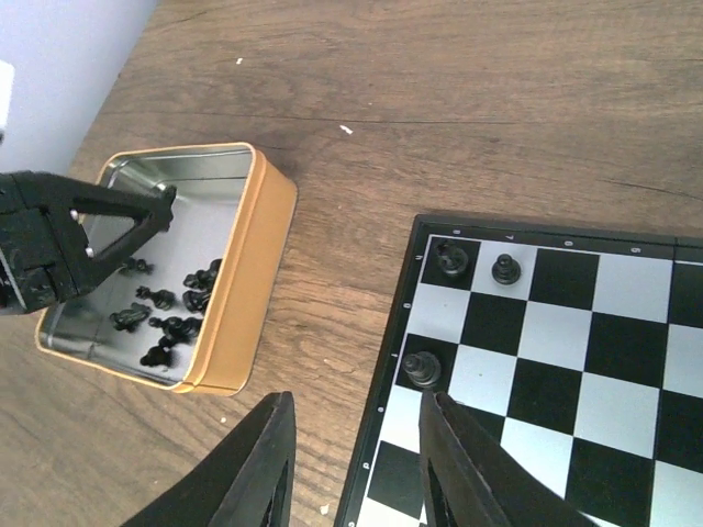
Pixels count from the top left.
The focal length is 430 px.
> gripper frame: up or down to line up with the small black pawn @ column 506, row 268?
Down.
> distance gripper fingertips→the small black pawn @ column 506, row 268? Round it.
16 cm.
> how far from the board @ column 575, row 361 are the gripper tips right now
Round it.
17 cm.
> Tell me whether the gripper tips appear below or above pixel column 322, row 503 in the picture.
Above.
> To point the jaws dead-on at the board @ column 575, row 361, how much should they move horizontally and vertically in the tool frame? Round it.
11 cm right, 6 cm down.
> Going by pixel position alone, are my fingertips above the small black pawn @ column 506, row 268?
No.
